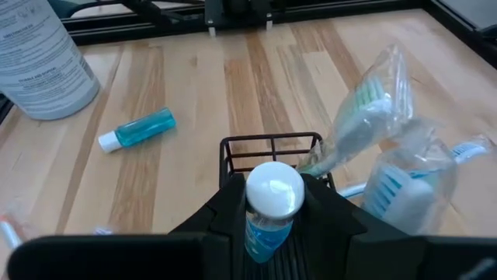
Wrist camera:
The photo shows the translucent blue bottle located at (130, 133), relative to the white cap located at (275, 182), on the left.
toward the translucent blue bottle, the camera-relative depth direction for the white cap located at (275, 182): farther
The way the white cap located at (275, 182) must go, vertically in the frame, to land at the translucent blue bottle is up.
